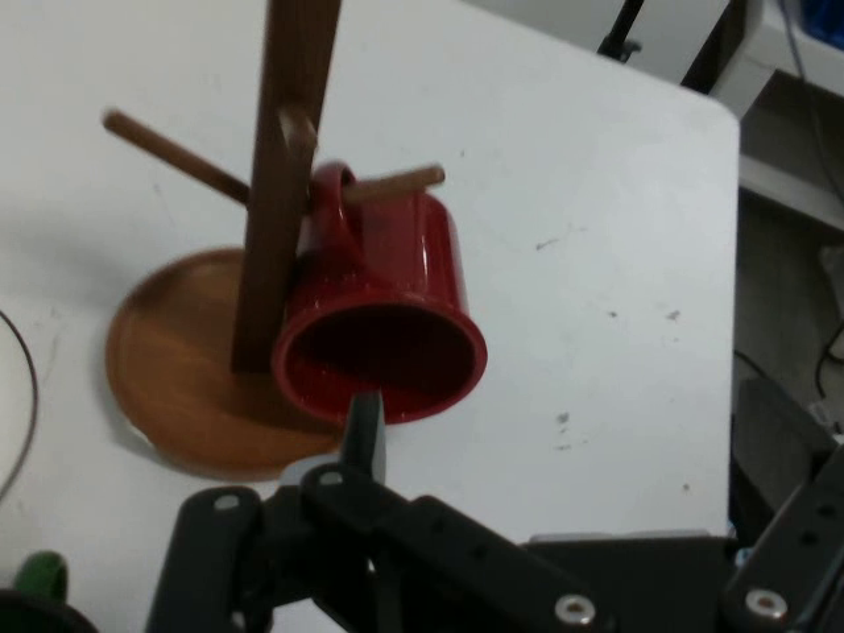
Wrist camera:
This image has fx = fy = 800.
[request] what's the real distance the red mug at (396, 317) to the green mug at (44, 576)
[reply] 204mm
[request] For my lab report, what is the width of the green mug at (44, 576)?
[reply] 19mm
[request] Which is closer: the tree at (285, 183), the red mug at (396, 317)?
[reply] the tree
